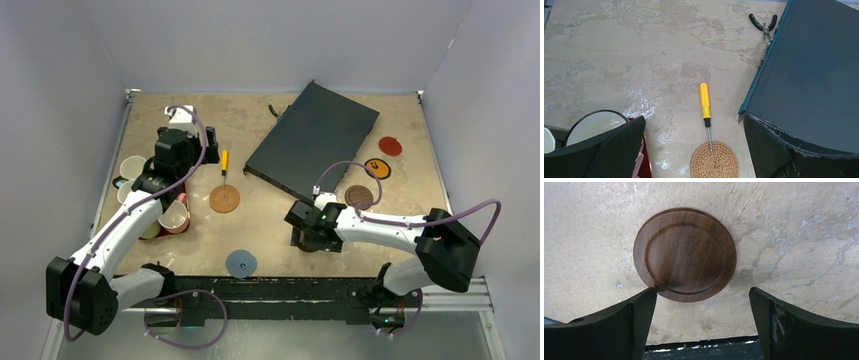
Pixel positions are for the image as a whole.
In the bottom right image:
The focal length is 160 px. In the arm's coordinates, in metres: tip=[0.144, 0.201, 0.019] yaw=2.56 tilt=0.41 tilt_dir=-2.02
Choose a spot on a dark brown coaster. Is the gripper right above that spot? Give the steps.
Dark brown coaster: pixel (685, 254)
Going straight down, the gripper lands at: (703, 286)
Gap right in the picture ~ -0.015 m
Gap up in the picture ~ 0.033 m
Picture right, in the arm's axes = (cos(yaw), sin(yaw)) = (cos(2.56), sin(2.56)) = (-0.836, 0.549)
Picture up, in the arm's axes = (-sin(yaw), cos(yaw)) = (-0.549, -0.836)
Move = gap right * picture right + gap up * picture up = -0.015 * (-0.836, 0.549) + 0.033 * (-0.549, -0.836) = (-0.006, -0.036) m
New position = tip + move = (0.144, 0.201) + (-0.006, -0.036) = (0.138, 0.165) m
Length of the move = sqrt((-0.006)**2 + (-0.036)**2) = 0.036 m
Lined up (within 0.02 m)? 0.036 >= 0.02, so no
